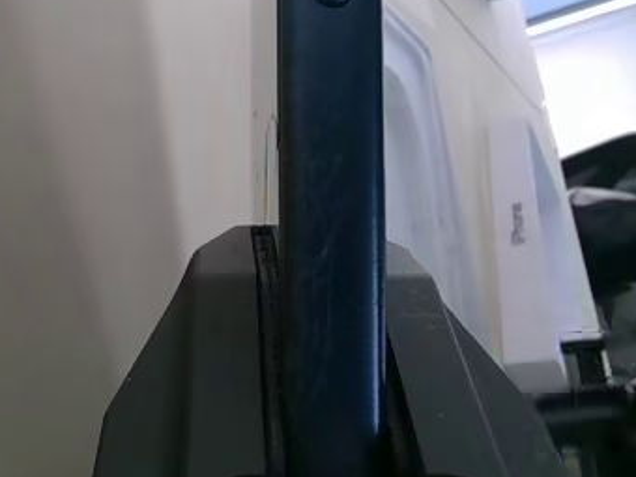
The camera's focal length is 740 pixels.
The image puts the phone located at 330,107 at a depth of 6.4 cm.
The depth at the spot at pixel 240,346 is 7.0 cm.
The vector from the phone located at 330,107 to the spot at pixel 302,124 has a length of 0.3 cm.
